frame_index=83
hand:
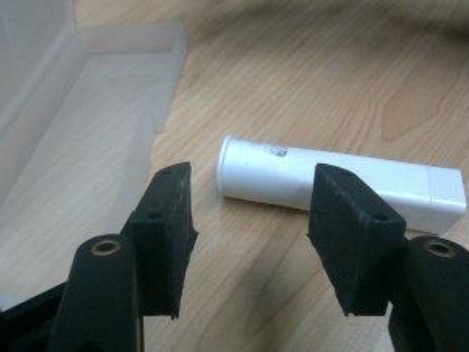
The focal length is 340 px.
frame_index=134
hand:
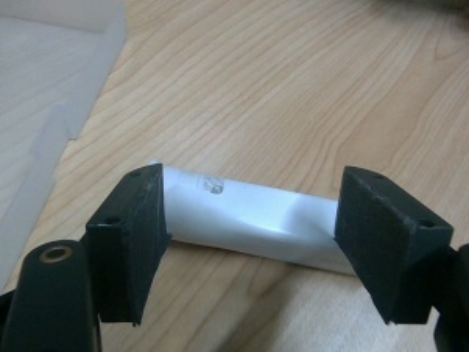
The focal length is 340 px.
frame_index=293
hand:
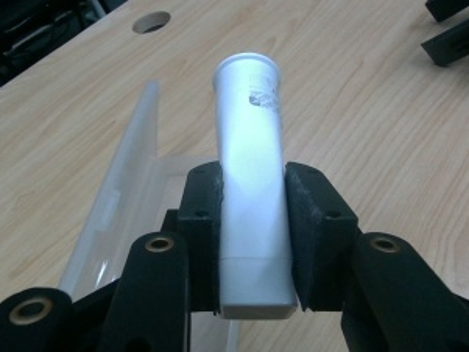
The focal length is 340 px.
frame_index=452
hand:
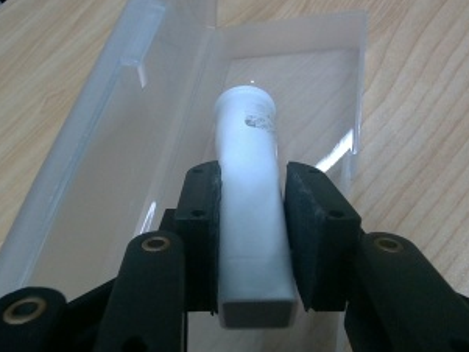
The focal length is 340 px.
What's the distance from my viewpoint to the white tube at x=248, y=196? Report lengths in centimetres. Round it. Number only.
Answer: 10
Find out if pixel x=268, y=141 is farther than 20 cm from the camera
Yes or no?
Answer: No.
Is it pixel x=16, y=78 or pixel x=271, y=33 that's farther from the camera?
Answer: pixel x=16, y=78
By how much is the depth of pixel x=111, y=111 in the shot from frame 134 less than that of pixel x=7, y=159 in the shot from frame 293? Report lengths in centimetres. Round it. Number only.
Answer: 15
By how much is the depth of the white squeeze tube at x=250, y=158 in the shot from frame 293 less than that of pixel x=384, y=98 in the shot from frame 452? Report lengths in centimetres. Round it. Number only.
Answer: 4
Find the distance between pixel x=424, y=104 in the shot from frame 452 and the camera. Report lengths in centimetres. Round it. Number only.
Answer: 14
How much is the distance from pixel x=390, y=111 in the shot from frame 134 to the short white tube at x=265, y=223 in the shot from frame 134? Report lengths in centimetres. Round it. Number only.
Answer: 11
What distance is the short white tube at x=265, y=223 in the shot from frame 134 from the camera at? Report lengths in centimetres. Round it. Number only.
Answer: 12
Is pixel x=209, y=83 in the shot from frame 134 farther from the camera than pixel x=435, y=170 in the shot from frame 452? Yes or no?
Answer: Yes.
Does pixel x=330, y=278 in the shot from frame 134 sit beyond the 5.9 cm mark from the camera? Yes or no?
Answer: Yes.
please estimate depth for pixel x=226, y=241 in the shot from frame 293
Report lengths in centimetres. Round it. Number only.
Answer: 9
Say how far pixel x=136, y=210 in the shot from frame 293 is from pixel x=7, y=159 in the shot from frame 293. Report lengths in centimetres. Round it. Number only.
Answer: 17
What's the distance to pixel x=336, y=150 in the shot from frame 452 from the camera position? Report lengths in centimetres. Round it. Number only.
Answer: 14
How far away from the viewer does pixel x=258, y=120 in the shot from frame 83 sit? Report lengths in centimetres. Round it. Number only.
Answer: 18
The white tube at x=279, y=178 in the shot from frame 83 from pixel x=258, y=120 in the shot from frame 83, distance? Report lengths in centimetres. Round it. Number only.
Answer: 6
